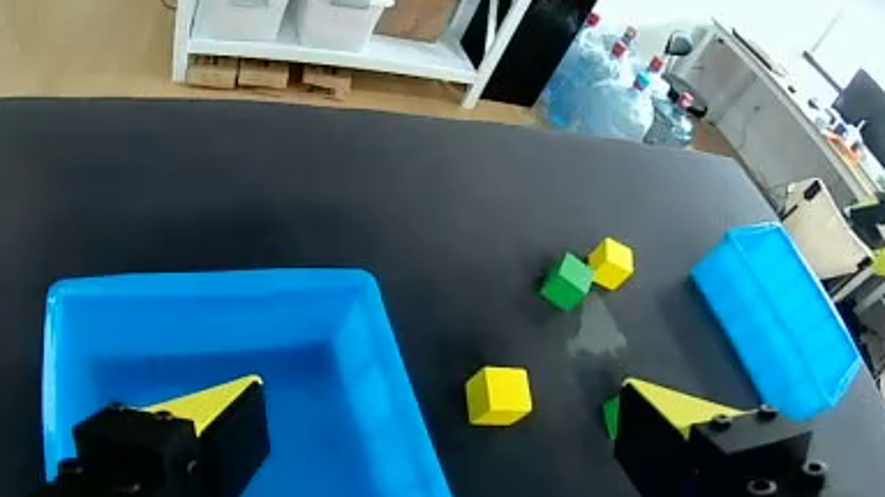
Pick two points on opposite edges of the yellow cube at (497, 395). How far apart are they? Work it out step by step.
Physical size ≈ 4.0 cm
Opposite edges: (467, 395), (530, 395)
Size in the image = 530 − 467 = 63 px
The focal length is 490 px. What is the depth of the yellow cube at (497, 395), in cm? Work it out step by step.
Depth = focal length × physical size ÷ size in the image = 490 × 4.0 ÷ 63 = 31.1 cm
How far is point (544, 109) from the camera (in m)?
2.075
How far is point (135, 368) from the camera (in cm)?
22.5
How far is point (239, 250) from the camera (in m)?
0.308
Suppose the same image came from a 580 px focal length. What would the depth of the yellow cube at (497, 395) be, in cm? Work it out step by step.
Depth = focal length × physical size ÷ size in the image = 580 × 4.0 ÷ 63 = 36.8 cm
